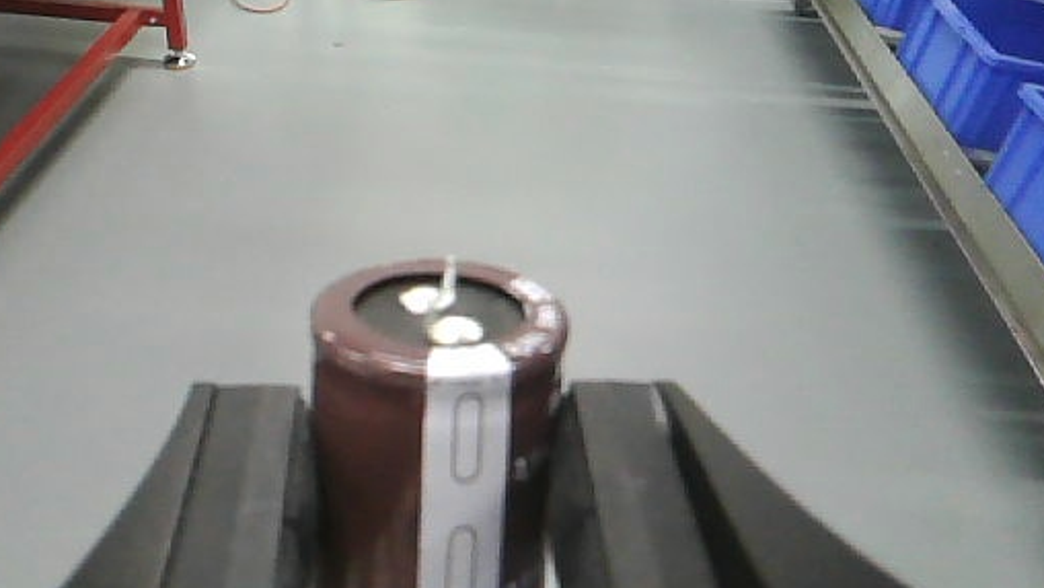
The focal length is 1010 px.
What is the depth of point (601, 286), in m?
1.853
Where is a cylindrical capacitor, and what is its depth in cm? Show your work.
Location: (436, 358)
Edges: (319, 472), (545, 472)
Apparent span = 545 - 319 = 226 px
Real span ~ 2.4 cm
Distance = focal length * real span / apparent span = 1010 * 2.4 / 226 = 10.7 cm
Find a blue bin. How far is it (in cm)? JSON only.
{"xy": [1038, 177], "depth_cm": 140.7}
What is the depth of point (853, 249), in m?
1.981
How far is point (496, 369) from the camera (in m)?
0.102
